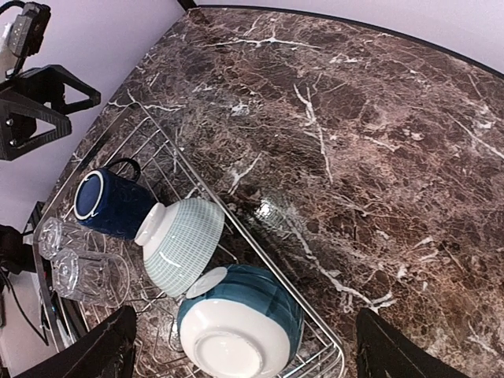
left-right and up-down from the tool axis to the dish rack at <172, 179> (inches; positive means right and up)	-4.6, -3.0
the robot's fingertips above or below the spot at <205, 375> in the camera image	above
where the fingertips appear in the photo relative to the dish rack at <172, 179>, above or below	below
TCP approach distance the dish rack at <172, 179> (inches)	12.6
